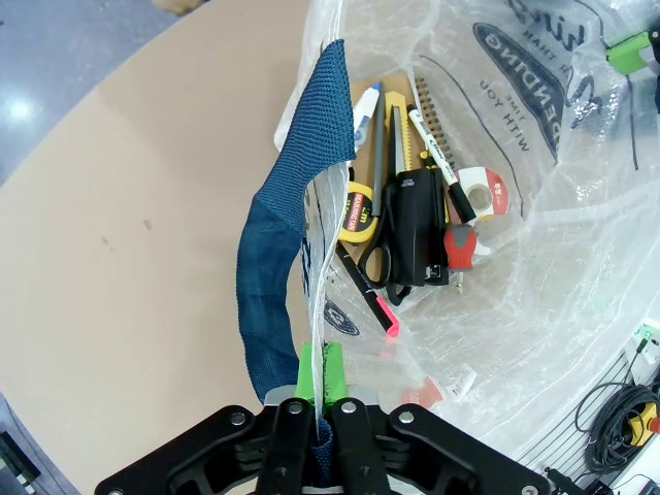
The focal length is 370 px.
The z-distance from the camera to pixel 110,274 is 378 millimetres.
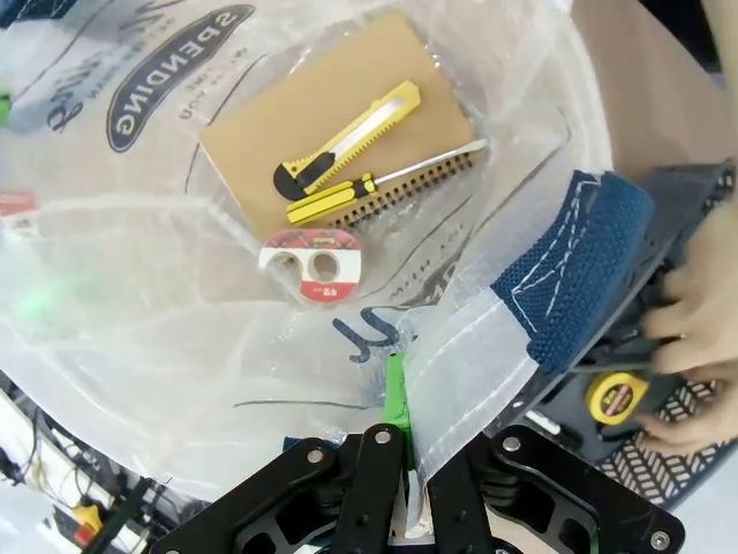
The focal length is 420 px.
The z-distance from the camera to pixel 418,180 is 322 millimetres.
